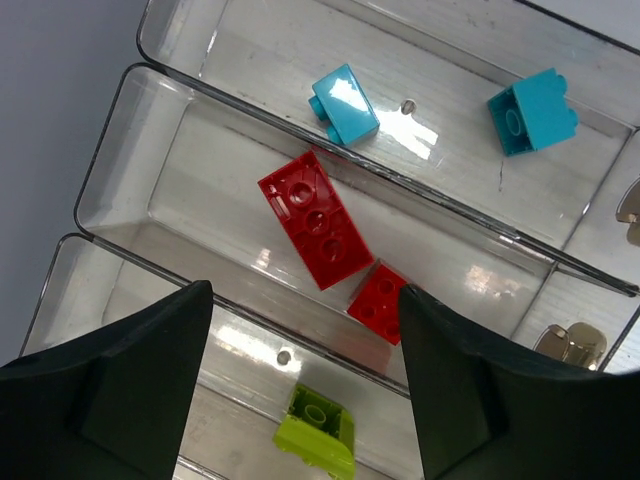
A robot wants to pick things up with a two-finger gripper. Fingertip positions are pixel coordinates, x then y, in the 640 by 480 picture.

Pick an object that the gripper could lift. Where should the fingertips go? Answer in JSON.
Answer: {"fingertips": [[479, 136], [571, 99]]}

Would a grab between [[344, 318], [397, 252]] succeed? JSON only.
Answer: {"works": true}

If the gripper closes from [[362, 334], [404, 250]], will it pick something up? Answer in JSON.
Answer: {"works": true}

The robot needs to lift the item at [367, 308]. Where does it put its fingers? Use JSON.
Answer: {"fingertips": [[332, 330], [426, 255]]}

